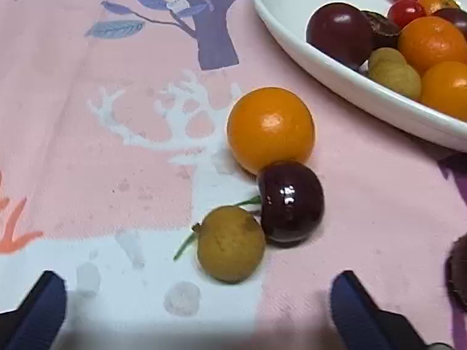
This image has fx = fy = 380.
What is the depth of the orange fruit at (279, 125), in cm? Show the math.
Actual size ≈ 3.6 cm
Edge pixels: (227, 138), (312, 118)
Size in pixels = sqrt((312 - 227)^2 + (138 - 118)^2) = 87 px
Depth = focal length * actual size / size in pixels = 380 * 3.6 / 87 = 15.7 cm
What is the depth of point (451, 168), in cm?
15.8
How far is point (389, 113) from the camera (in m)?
0.15
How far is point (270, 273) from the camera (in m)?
0.14
